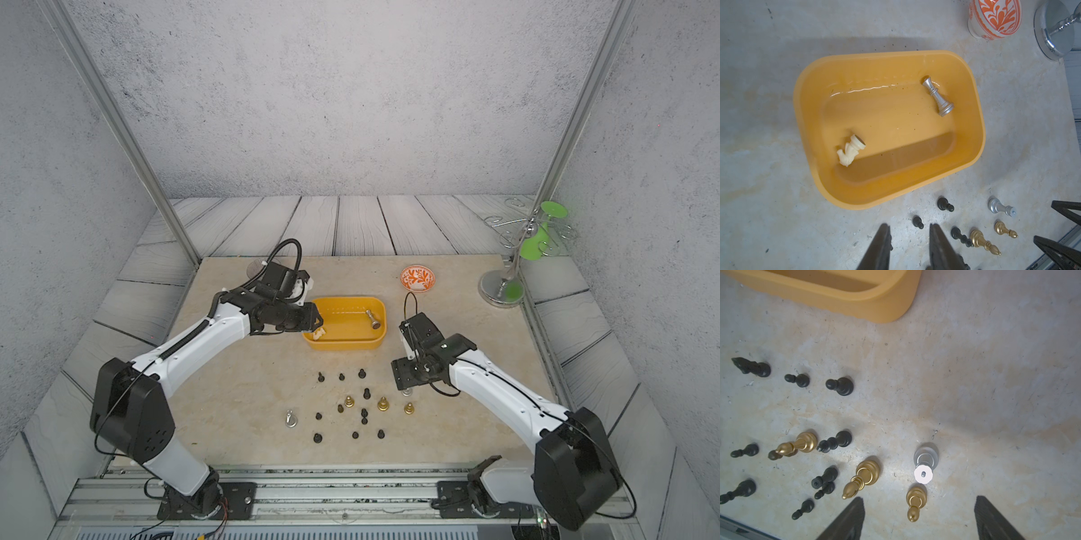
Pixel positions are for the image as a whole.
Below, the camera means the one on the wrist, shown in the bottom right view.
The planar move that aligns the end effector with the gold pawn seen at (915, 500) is 0.7 cm to the left and 8.4 cm down.
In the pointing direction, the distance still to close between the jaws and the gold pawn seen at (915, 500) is 5.6 cm.
